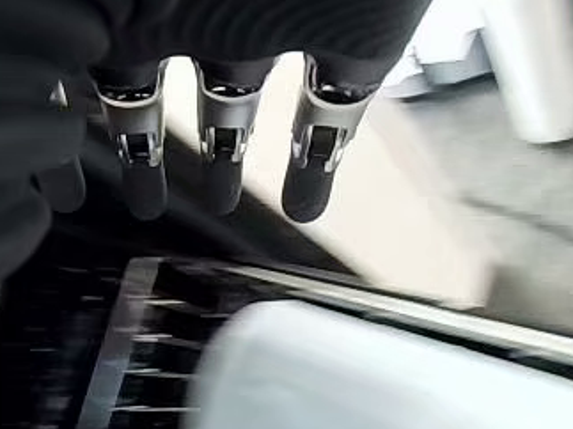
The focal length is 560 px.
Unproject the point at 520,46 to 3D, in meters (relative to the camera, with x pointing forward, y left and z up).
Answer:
(0.561, -0.198, 0.142)

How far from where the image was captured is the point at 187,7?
0.240 ft

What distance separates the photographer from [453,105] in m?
0.72

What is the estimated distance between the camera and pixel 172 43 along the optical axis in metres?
0.08

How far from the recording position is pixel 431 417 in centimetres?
18.2

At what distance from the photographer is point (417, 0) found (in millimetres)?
85

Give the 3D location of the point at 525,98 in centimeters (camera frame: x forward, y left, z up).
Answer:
(60.9, -22.2, 10.6)

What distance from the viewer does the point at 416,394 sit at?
18.6 centimetres

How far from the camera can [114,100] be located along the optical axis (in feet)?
0.41

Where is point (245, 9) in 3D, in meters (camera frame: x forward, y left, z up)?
(0.076, 0.006, 0.026)

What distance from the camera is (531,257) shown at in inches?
24.40

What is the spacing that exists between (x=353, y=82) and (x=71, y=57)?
0.07m

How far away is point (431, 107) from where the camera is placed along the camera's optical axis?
728 millimetres

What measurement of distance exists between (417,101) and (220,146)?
0.62 m
